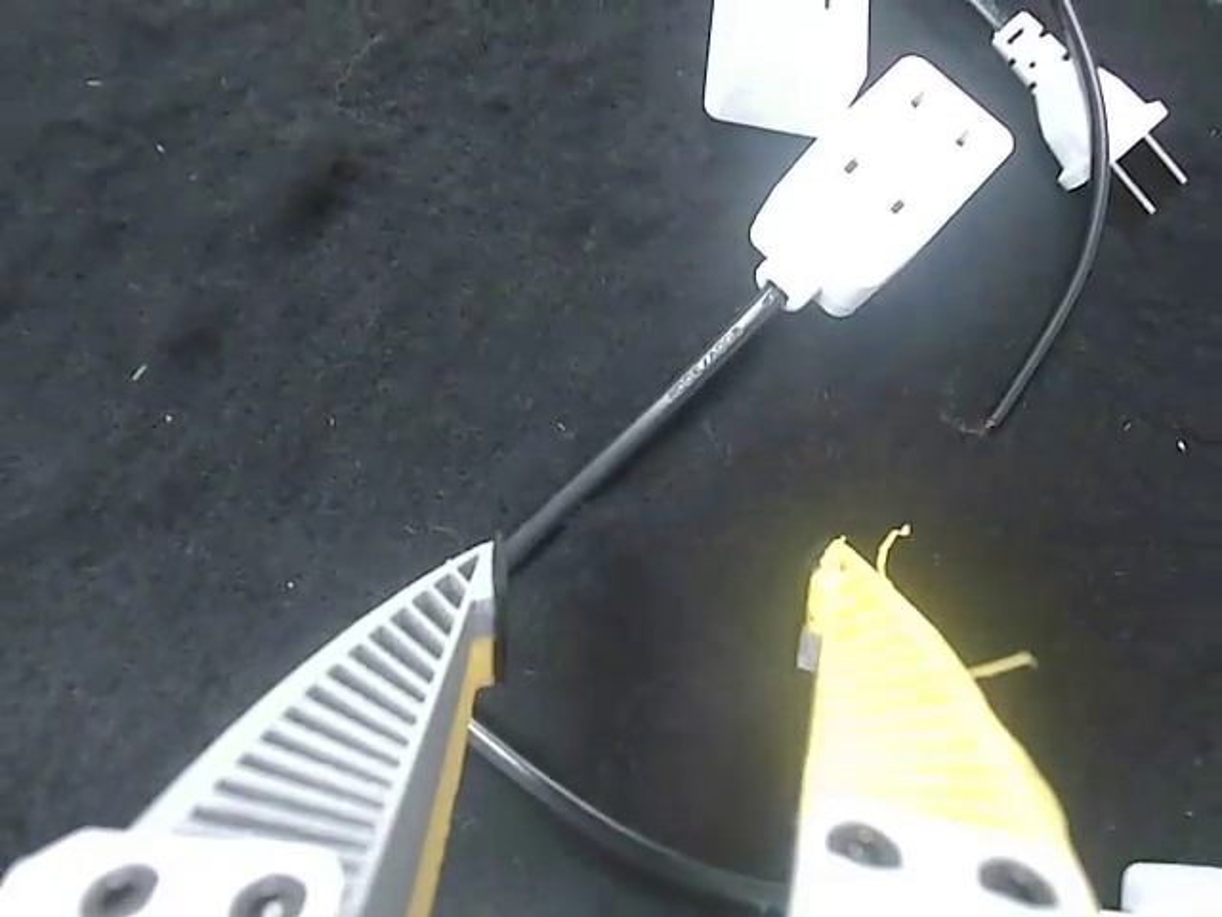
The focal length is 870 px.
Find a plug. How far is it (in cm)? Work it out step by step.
Position in the image: (871, 191)
Edges: (779, 285), (968, 96)
Apparent span = sqrt((968 - 779)**2 + (285 - 96)**2) = 267 px
Real span ~ 5.4 cm
Distance = focal length * real span / apparent span = 870 * 5.4 / 267 = 17.6 cm
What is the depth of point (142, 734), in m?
0.148
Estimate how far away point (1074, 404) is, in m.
0.181
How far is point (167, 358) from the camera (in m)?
0.164
